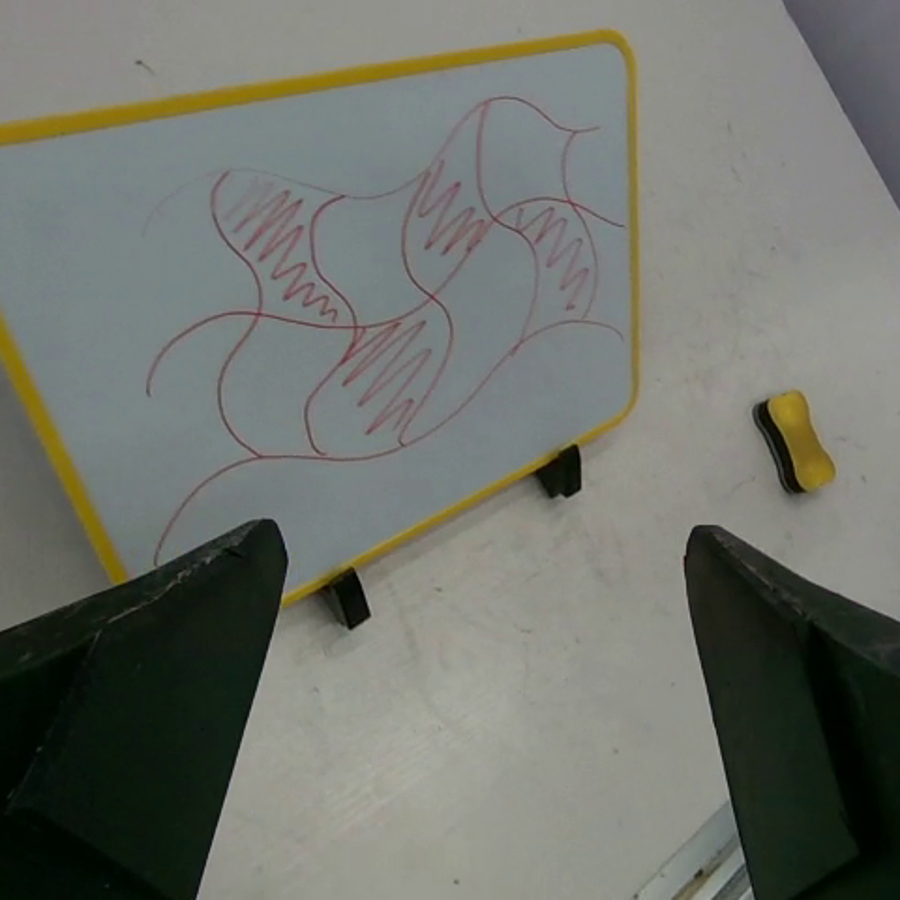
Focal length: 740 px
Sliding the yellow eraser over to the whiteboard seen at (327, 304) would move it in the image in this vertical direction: up.
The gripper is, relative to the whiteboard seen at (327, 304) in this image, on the right.
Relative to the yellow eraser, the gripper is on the left.
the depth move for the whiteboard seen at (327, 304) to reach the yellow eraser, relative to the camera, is farther
